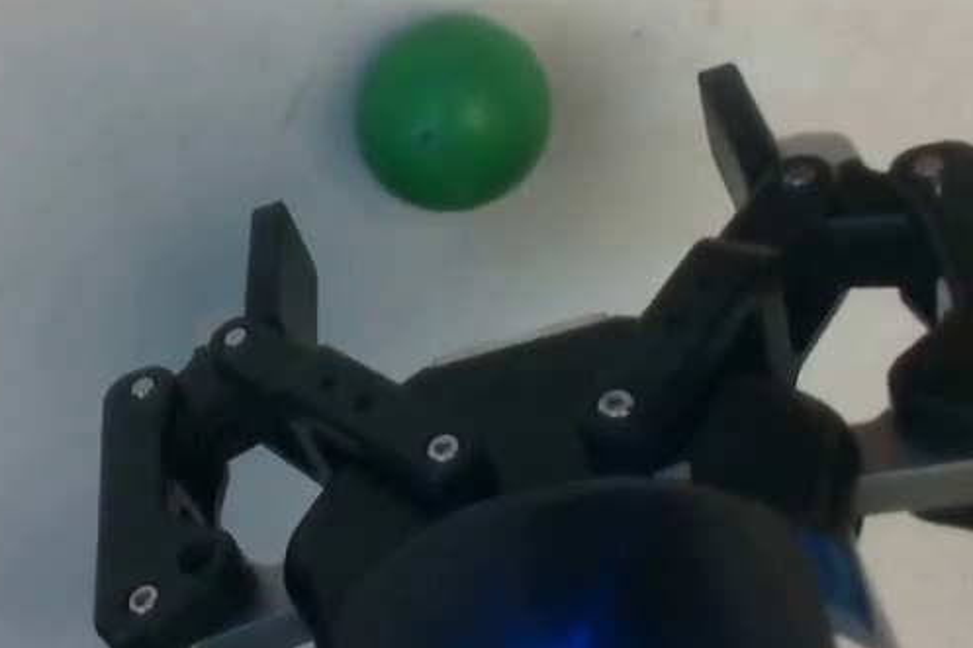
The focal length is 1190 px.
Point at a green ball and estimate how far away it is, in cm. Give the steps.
Location: (455, 112)
Opposite edges: (383, 183), (524, 42)
Span in pixels = sqrt((524 - 383)^2 + (183 - 42)^2) = 199 px
True span ≈ 4.3 cm
Distance from the camera = focal length * true span / span in pixels = 1190 * 4.3 / 199 = 25.7 cm
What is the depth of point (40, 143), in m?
0.295
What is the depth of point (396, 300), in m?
0.330
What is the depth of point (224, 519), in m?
0.390
